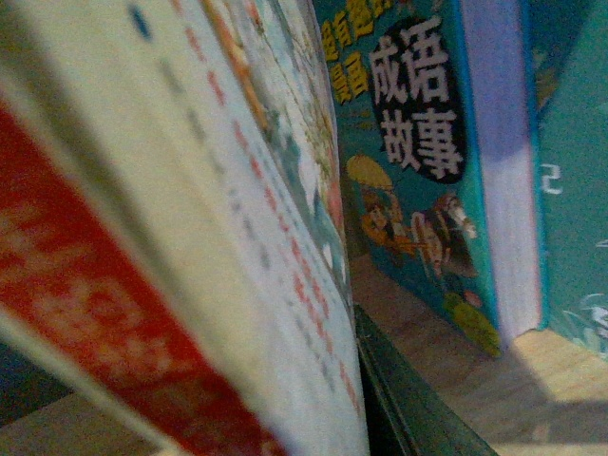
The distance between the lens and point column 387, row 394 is 0.068 meters.
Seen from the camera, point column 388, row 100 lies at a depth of 0.236 meters.
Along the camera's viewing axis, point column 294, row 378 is 0.060 meters out.
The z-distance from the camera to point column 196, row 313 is 0.048 meters.
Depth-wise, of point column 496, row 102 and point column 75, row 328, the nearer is point column 75, row 328.
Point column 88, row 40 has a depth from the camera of 0.041 meters.
